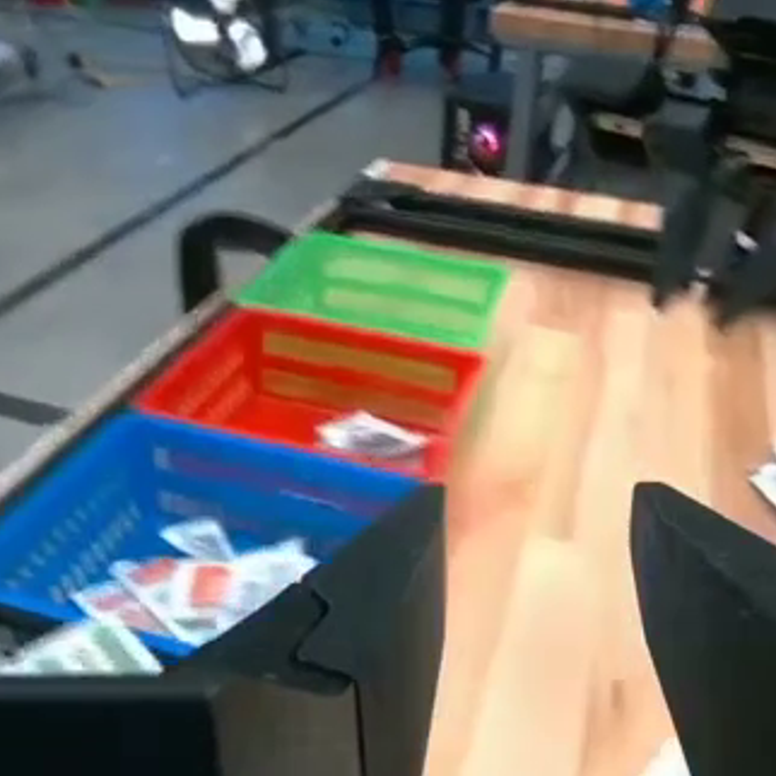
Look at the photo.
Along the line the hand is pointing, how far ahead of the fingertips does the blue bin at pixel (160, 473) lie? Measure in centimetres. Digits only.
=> 24.2
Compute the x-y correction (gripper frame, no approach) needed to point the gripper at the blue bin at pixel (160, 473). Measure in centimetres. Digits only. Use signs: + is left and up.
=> 16.2, -11.2
